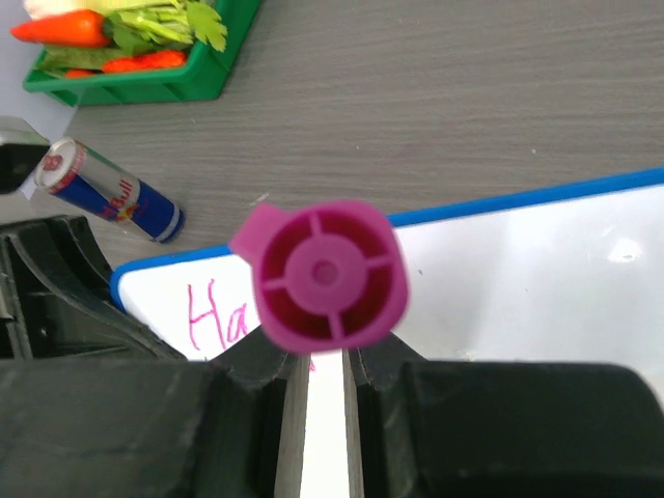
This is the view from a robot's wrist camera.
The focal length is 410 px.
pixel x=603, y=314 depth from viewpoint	16.2 centimetres
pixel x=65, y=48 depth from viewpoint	55.8 centimetres
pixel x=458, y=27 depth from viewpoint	38.8 centimetres
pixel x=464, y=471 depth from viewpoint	2.9 centimetres
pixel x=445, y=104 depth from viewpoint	36.4 centimetres
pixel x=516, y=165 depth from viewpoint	31.9 centimetres
